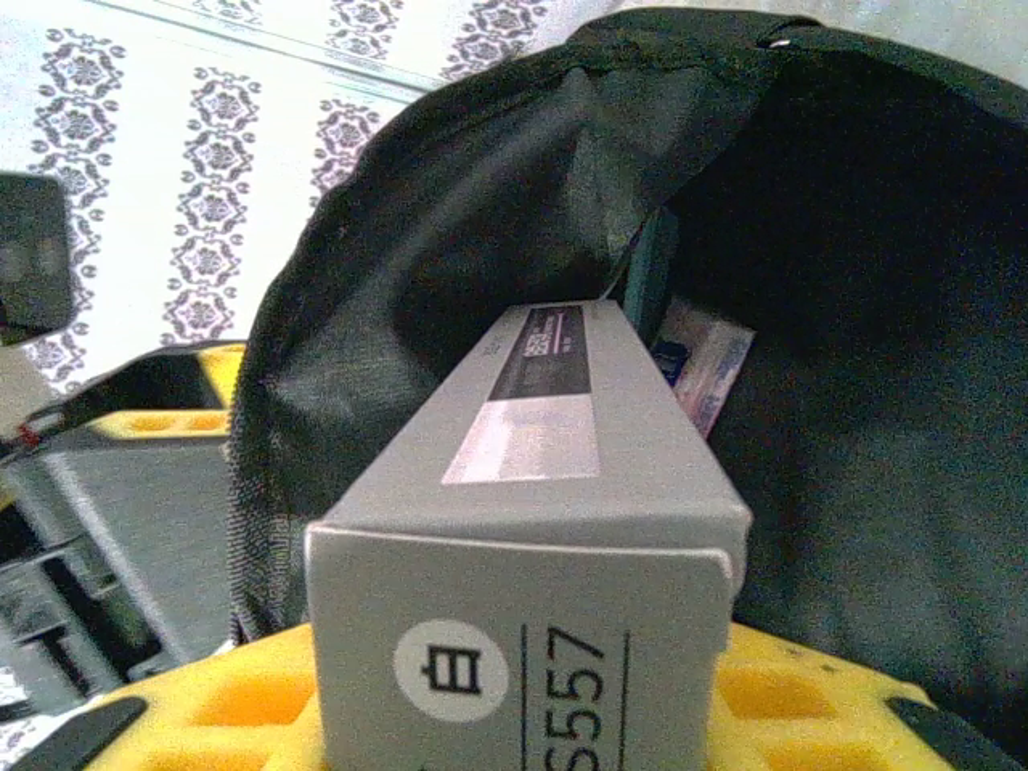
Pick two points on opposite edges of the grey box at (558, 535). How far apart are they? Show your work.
Actual span ≈ 3.6 cm
Edge pixels: (305, 535), (747, 535)
Span in pixels = 747 - 305 = 442 px
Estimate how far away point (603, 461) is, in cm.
6.2
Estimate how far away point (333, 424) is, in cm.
14.1
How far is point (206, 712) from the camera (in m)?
0.07
